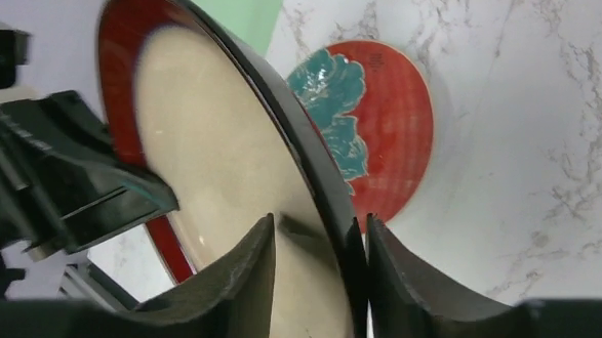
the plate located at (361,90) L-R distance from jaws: 4.1 centimeters right
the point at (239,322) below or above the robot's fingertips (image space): below
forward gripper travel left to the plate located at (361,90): 26.4 centimeters
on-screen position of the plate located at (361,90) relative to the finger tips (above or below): above
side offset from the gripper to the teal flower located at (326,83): 0.4 centimeters right
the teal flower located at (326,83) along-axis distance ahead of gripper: 29.1 centimeters
